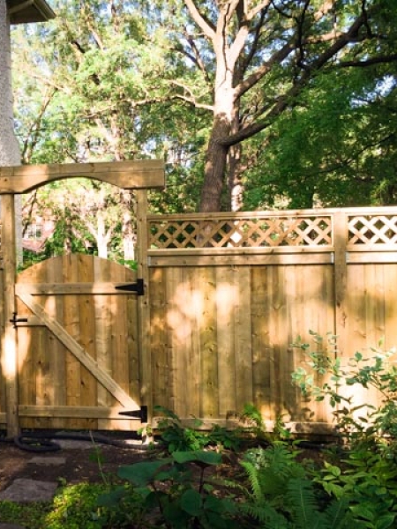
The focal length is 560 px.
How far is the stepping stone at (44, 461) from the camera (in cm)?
487.5
